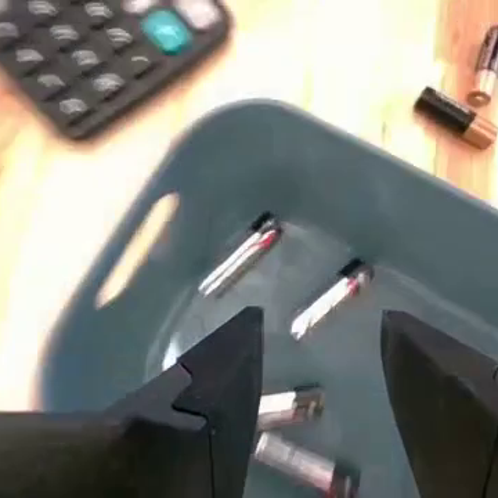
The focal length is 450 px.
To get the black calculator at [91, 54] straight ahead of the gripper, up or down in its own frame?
up
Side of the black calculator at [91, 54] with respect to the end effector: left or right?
left
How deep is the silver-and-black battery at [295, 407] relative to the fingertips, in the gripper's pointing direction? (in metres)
0.073 m
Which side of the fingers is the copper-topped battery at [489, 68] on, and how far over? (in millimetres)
right by 108 mm
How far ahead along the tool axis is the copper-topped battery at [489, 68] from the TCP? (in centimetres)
18.5 cm
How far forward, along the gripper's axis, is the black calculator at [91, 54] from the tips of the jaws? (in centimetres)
15.7 cm
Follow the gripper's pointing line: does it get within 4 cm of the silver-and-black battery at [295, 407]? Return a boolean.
false
